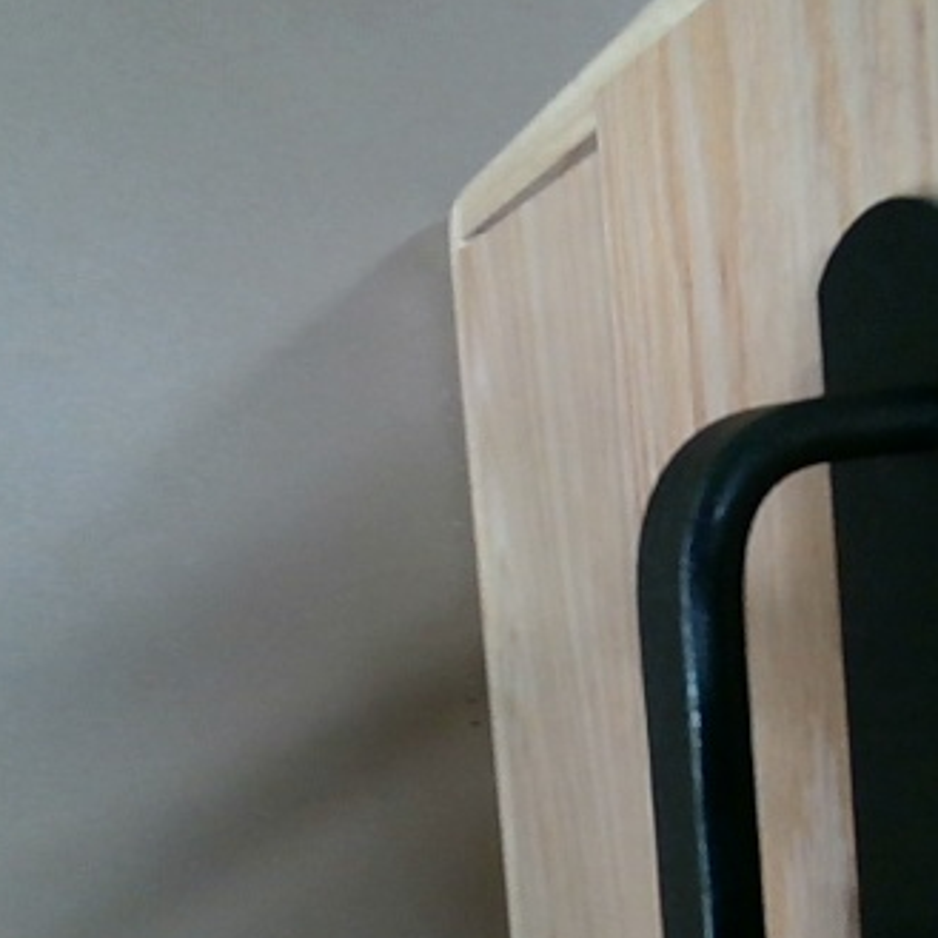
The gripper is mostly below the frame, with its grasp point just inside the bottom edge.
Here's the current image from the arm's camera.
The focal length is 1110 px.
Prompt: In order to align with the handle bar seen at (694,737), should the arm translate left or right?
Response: right

